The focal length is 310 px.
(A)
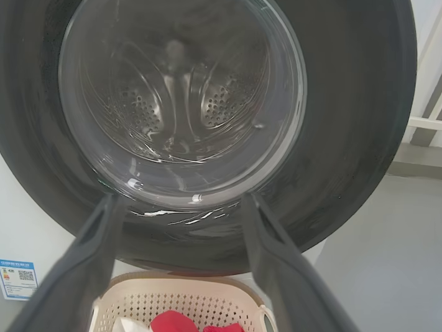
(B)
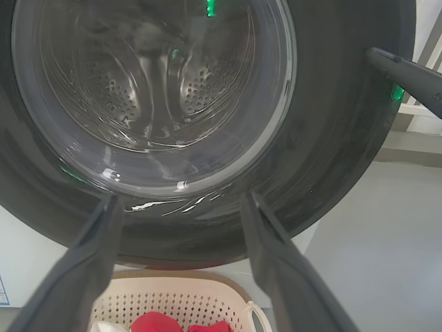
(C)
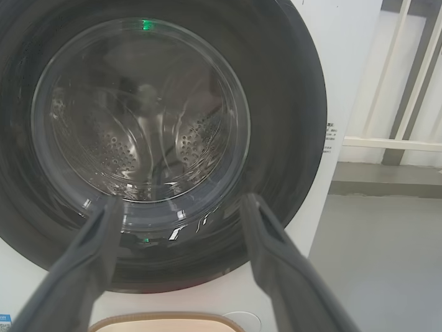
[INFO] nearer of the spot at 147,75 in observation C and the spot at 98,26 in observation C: The spot at 98,26 in observation C
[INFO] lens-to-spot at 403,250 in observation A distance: 0.979 metres
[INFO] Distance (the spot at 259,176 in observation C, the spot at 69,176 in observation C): 0.285 metres
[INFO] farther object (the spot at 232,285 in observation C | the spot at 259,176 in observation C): The spot at 232,285 in observation C
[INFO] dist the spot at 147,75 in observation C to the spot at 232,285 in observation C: 0.380 metres
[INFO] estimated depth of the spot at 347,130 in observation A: 0.368 metres
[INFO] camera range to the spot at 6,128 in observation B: 0.315 metres
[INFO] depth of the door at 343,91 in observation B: 0.328 metres
